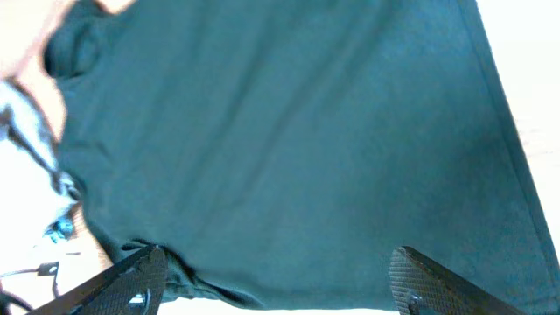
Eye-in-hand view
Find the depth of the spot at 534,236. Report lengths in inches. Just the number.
7.8
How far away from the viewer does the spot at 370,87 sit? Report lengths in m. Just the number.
0.230
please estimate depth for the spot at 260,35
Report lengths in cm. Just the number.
26.9
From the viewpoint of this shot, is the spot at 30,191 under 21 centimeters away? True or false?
False
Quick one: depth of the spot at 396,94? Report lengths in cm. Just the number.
22.2
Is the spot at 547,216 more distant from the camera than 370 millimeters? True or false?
False
